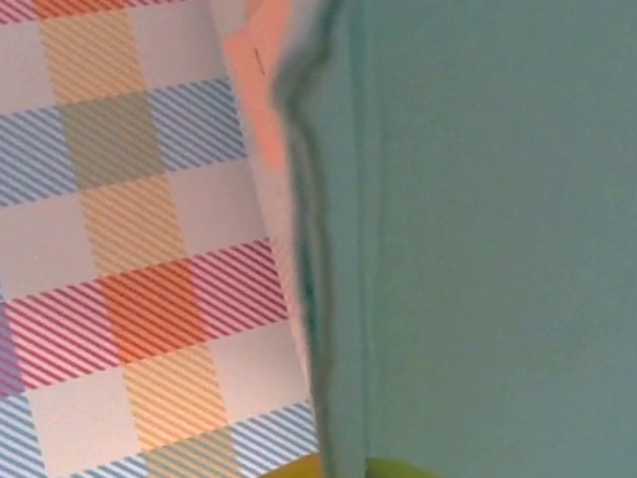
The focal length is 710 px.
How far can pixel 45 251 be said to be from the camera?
682 mm

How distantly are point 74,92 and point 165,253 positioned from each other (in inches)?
7.20

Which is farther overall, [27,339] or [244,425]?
[244,425]

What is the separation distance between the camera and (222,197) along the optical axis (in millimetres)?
731

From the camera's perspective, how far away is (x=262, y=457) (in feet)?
2.37

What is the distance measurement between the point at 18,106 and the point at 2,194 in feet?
0.28

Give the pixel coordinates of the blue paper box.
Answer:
[618,156]

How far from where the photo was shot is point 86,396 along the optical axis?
68.2cm

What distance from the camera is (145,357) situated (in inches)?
27.51

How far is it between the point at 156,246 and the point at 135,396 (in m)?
0.15

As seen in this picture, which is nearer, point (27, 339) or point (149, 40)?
point (27, 339)

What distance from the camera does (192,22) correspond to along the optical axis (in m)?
0.74

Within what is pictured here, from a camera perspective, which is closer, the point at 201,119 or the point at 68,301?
the point at 68,301

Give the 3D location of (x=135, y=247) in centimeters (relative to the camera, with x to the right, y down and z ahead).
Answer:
(-18.2, 0.9, 70.4)

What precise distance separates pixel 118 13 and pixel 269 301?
332 mm

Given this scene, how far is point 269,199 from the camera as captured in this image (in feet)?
2.08

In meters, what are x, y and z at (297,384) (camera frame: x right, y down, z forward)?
(-0.021, 0.151, 0.737)

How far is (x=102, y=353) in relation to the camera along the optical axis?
0.69 metres
